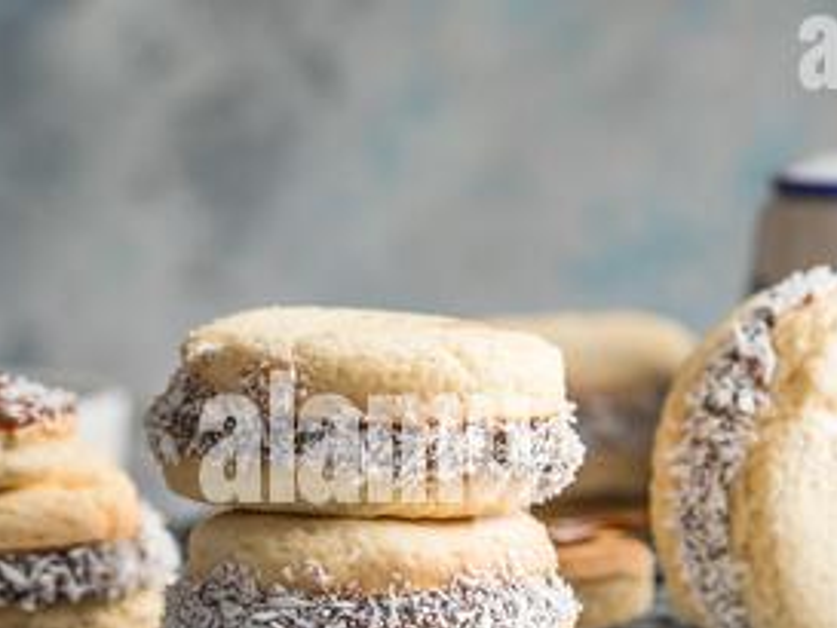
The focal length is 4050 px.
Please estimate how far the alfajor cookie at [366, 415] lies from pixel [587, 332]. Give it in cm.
14.2 cm

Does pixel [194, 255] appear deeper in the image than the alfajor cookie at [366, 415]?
Yes

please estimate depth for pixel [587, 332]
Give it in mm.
741 mm

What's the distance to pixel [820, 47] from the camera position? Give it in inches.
36.9 in

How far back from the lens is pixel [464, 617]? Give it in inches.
24.1 in

